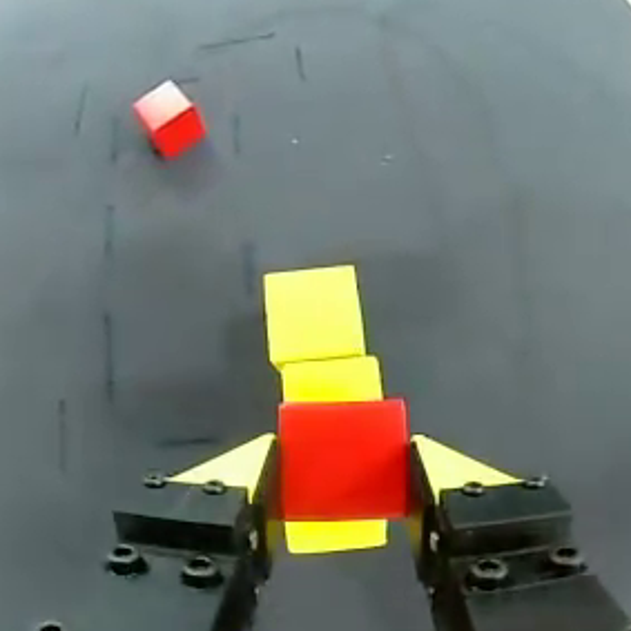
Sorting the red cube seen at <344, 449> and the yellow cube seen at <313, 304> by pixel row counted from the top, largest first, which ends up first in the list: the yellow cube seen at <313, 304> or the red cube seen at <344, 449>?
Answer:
the red cube
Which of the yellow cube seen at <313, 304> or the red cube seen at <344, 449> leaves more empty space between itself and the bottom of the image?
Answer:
the yellow cube
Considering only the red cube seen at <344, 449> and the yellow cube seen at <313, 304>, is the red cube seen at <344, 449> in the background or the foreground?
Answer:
the foreground
